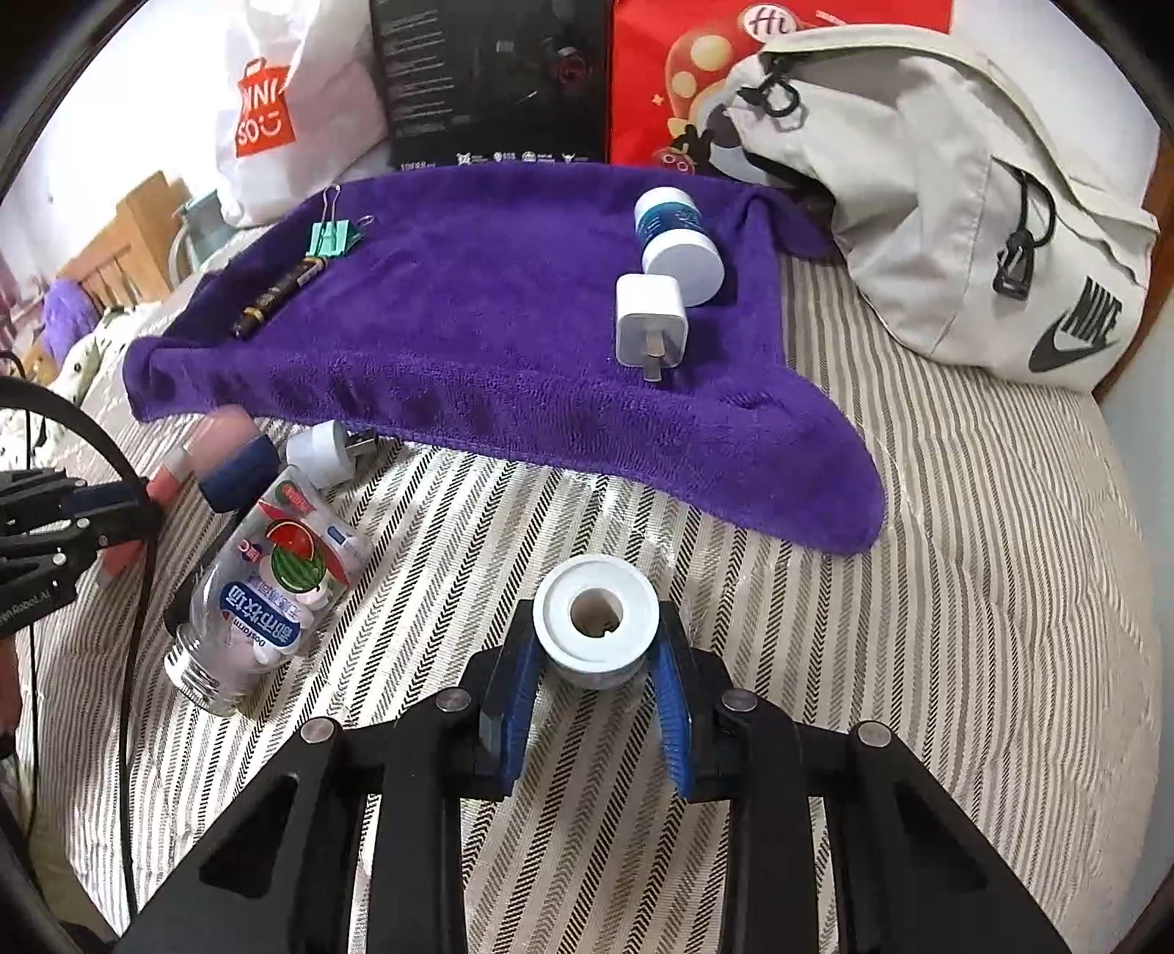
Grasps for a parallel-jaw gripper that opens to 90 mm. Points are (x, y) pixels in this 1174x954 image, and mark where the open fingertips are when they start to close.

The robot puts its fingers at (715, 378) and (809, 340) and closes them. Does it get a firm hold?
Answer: No

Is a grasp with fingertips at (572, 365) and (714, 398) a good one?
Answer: No

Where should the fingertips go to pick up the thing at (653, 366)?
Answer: [[588, 341], [704, 345]]

